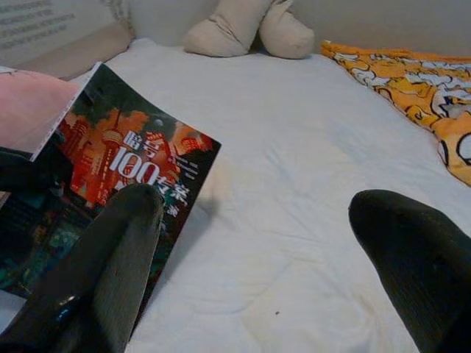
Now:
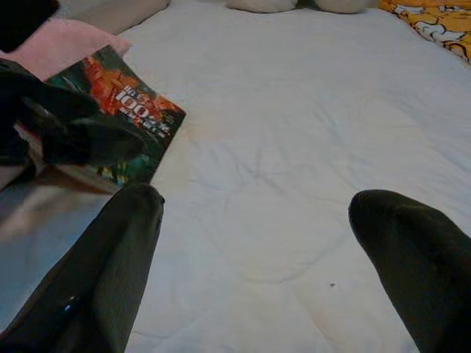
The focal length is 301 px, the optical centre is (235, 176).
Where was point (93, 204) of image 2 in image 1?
hidden
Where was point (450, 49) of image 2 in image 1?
[379, 93]
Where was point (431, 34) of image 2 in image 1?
[364, 79]
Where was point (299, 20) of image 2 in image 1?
[251, 65]
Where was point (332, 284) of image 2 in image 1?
[277, 313]
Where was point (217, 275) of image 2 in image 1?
[171, 312]
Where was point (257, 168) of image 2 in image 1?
[211, 206]
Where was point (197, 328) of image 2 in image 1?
out of view
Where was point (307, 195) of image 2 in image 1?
[256, 229]
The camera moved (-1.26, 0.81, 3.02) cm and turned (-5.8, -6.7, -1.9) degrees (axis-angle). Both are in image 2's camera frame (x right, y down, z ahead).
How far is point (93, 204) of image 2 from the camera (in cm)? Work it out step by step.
Match in image 1: hidden, so can't triangulate
Depth ≈ 29.7 cm
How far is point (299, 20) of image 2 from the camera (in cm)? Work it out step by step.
Match in image 1: (251, 65)
Lens distortion: small
Without the rotation = (251, 65) rotated by (5.8, 6.7, 1.9) degrees = (293, 28)
Parallax in y = 28 - 20 = 8 px, too small to triangulate
Depth ≈ 89.6 cm
